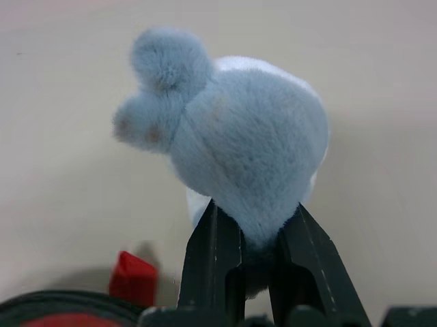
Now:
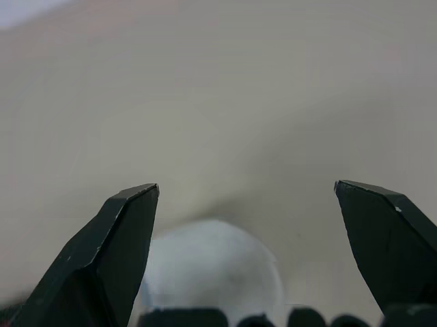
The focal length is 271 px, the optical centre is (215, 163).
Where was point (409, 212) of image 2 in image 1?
on the gripper
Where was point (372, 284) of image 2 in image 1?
on the gripper
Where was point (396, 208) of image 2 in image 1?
on the gripper
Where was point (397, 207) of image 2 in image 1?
on the gripper
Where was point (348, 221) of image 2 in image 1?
on the gripper
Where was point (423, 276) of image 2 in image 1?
on the gripper
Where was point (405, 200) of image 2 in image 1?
on the gripper
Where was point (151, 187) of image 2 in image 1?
on the gripper
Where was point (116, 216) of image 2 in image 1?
on the gripper
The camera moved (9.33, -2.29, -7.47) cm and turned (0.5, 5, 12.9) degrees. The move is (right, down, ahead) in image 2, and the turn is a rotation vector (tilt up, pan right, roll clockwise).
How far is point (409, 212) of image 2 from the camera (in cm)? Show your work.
Match in image 1: it moves with the camera, so can't triangulate
Depth ≈ 7.1 cm
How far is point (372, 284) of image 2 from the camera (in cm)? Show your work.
Match in image 1: it moves with the camera, so can't triangulate
Depth ≈ 8.0 cm
